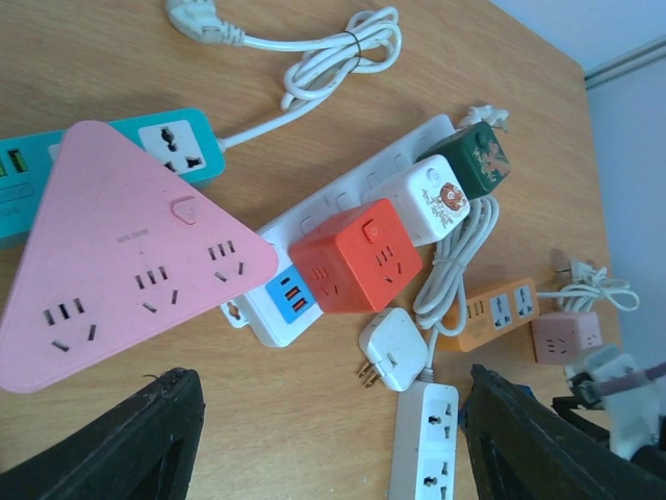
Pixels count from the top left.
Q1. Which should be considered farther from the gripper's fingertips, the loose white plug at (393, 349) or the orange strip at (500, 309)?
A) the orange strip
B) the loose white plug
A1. A) the orange strip

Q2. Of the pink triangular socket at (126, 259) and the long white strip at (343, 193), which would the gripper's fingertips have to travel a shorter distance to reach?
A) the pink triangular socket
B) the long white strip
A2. A) the pink triangular socket

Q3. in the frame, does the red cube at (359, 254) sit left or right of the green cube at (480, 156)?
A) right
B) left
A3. B) left

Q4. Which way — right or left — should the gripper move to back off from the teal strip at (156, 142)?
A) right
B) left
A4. A) right

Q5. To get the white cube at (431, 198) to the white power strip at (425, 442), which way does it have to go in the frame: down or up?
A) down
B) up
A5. A) down

